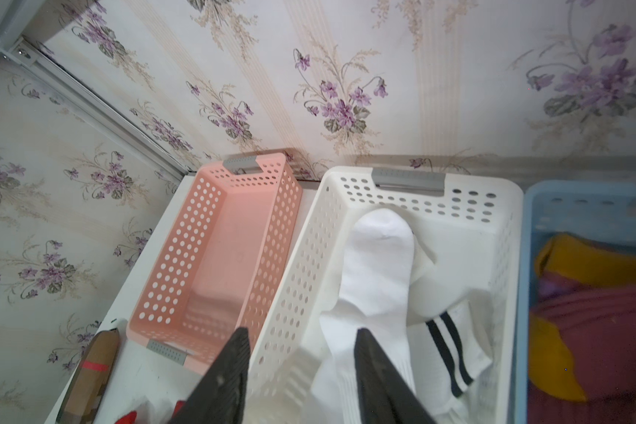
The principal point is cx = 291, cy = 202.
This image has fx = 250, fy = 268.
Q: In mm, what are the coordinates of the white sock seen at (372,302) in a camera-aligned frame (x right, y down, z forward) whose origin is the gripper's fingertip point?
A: (82, 53, 176)
